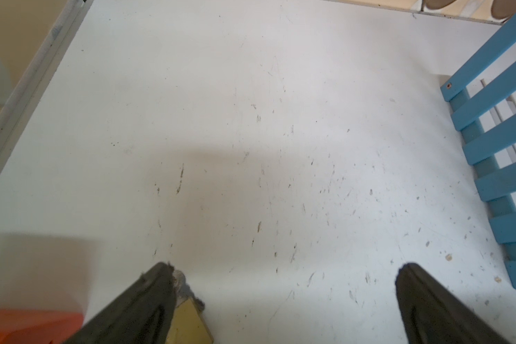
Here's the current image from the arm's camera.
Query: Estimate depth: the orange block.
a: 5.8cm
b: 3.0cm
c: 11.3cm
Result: c
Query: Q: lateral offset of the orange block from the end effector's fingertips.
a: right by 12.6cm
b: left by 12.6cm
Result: b
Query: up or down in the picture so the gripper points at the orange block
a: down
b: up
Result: a
